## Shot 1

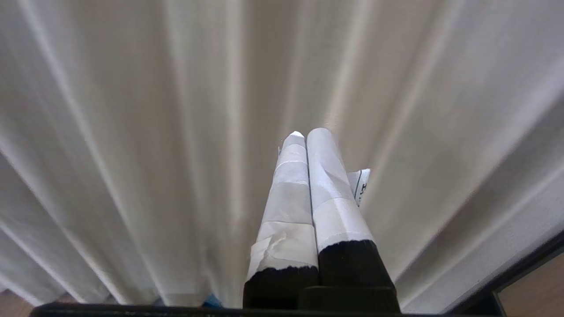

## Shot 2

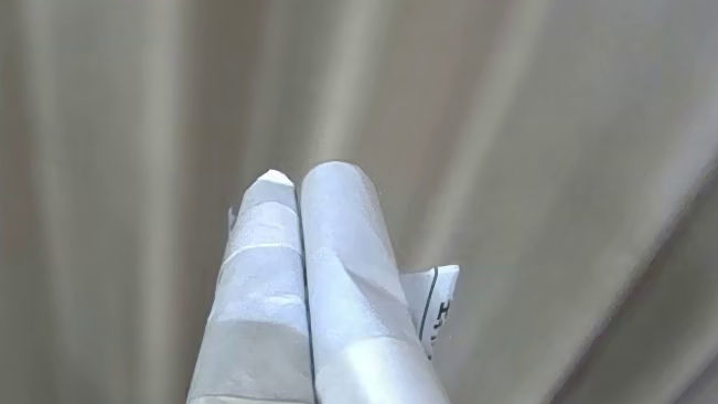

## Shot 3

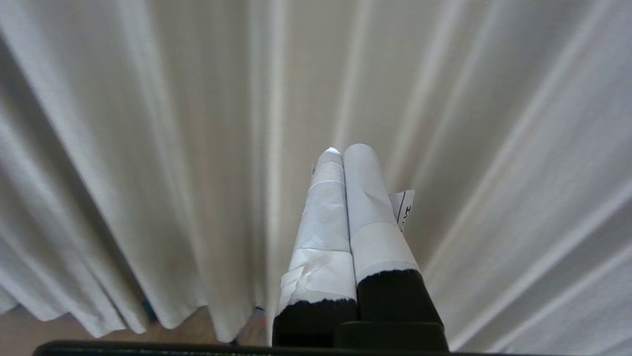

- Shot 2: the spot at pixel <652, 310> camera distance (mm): 693
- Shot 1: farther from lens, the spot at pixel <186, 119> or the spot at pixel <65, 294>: spot at pixel <65, 294>
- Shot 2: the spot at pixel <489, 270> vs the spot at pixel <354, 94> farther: spot at pixel <489, 270>
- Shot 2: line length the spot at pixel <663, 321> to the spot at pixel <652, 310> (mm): 17
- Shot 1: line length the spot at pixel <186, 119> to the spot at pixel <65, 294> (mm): 904
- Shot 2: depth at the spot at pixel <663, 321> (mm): 699
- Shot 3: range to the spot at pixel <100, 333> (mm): 969
